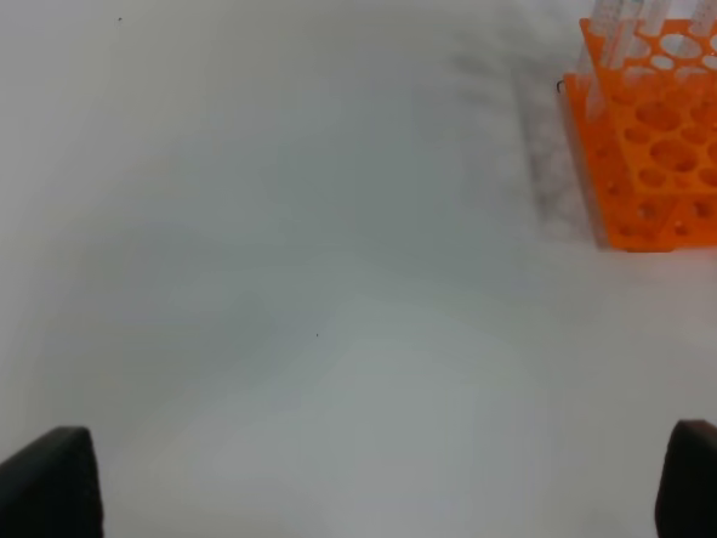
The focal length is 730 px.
how much to nudge the hand left or right for the test tube at x=707, y=21
Report lengths in cm.
20cm right
What forward advance puts the fingertips level with the test tube at x=707, y=21 (cm)?
approximately 35cm
